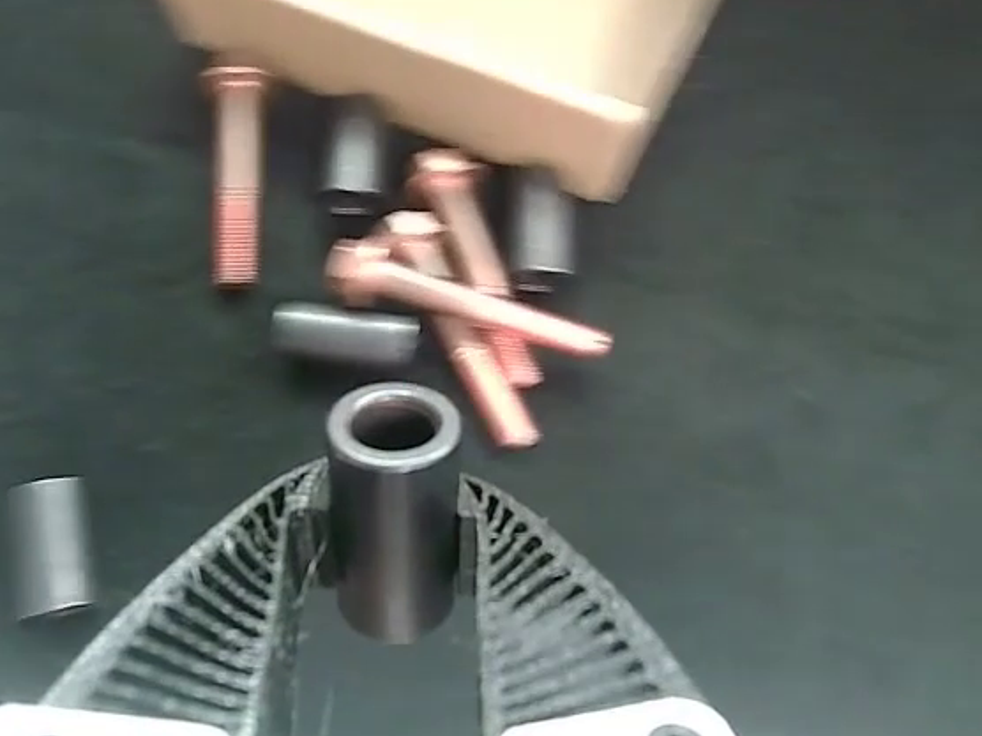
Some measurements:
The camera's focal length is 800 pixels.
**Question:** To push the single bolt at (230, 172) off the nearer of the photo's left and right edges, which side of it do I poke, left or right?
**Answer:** Right

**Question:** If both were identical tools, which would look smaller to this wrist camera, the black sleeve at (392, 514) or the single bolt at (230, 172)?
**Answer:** The single bolt

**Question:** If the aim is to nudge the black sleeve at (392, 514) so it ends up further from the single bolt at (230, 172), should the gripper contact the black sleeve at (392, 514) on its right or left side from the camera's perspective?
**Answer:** Left

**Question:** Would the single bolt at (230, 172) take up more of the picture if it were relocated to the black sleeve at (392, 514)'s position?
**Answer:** Yes

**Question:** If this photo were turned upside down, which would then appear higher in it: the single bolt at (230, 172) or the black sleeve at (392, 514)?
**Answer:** The black sleeve

